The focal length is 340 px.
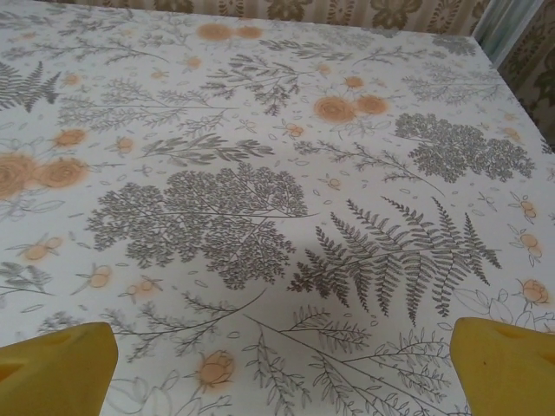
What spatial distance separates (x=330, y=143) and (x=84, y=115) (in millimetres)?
218

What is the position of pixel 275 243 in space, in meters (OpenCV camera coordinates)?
(-0.003, 0.025, 0.238)

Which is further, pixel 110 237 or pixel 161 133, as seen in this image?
pixel 161 133

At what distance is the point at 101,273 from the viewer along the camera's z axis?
21.3 cm

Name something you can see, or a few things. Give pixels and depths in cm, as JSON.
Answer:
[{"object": "floral-patterned counter", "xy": [259, 129], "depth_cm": 30.5}]

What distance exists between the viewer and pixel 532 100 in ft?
1.354

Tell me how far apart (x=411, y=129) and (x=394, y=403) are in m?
0.239

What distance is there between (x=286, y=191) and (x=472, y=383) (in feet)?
0.637

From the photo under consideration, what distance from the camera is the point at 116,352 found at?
0.313 feet

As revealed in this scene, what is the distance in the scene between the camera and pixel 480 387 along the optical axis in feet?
0.270

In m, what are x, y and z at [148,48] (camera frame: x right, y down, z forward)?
(-0.142, -0.171, 0.362)

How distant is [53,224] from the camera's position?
0.230m

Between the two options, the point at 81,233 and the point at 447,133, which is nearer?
the point at 81,233

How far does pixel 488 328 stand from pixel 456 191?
229 mm

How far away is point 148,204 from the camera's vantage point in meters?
0.247

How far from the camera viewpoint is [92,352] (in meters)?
0.084

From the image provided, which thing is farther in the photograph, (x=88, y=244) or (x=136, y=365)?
(x=88, y=244)

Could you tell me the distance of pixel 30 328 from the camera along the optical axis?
190 mm
